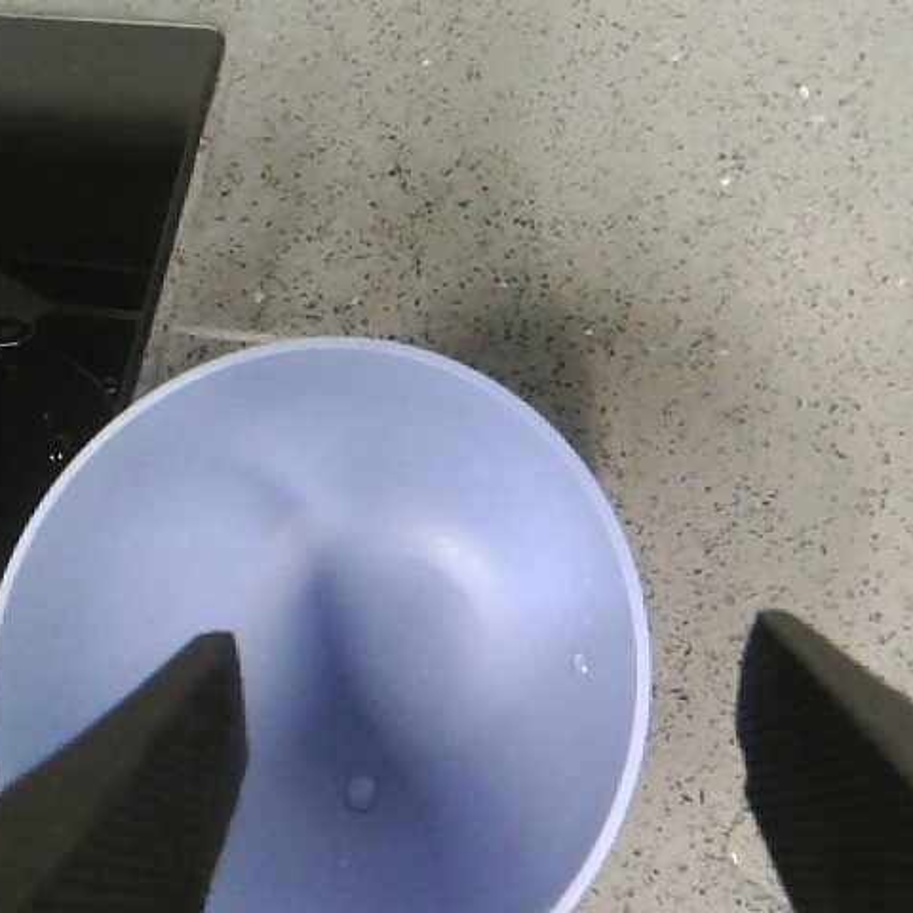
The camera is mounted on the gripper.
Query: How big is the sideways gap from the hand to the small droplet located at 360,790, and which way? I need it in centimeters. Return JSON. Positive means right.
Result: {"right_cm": -3.5}
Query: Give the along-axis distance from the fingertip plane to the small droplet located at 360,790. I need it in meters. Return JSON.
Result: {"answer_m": 0.101}
